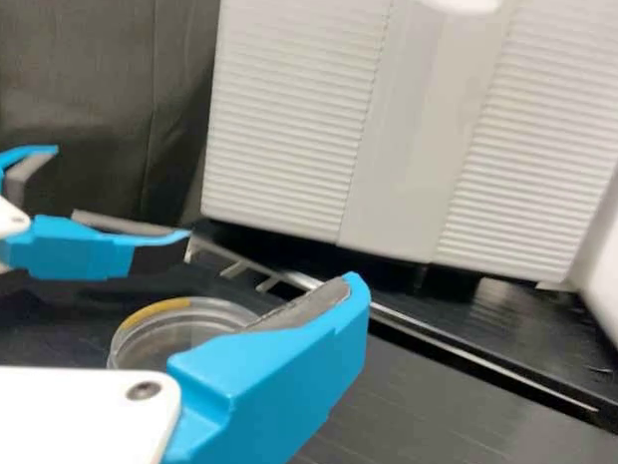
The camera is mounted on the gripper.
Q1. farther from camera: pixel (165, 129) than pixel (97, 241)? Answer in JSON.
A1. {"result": true}

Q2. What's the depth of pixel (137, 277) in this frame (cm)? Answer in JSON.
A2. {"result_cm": 35.9}

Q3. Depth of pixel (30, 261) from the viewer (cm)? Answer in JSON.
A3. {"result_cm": 25.7}

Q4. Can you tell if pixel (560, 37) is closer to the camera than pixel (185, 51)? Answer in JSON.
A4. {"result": true}

